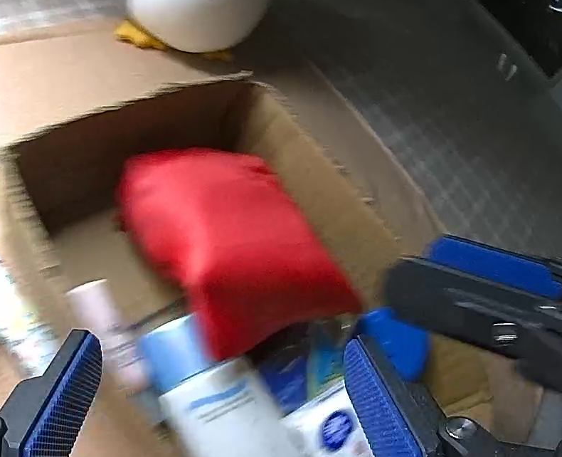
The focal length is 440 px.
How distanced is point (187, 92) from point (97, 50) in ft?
0.435

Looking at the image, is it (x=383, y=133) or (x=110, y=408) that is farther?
(x=383, y=133)

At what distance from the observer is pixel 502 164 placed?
59.8cm

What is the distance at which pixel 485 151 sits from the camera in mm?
581

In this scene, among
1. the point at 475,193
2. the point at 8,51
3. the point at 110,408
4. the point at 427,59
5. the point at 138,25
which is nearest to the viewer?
the point at 110,408

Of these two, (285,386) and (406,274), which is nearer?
(406,274)

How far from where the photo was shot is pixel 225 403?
0.185 m

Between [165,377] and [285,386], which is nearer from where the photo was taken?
[165,377]

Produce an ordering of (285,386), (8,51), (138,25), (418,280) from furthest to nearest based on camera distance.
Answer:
(138,25) → (8,51) → (285,386) → (418,280)

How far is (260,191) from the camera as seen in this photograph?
9.60 inches

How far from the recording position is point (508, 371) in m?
0.356

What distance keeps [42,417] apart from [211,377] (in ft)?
0.394

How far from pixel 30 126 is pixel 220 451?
8.82 inches

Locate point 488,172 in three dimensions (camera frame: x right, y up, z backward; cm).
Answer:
(28.6, 7.4, -55.0)

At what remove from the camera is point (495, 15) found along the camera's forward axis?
1.251m

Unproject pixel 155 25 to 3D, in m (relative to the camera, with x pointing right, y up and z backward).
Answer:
(-0.097, 0.163, -0.314)

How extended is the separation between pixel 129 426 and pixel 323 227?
16.9 centimetres

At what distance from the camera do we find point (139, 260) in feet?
0.762

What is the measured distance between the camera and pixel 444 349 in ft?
0.841

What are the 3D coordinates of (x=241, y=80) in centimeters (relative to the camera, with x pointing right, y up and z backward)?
(-2.3, 9.2, -26.1)

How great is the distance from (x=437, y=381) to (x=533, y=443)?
0.187m

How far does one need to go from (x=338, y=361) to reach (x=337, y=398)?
42 millimetres

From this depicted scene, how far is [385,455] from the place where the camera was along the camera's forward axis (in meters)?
0.085
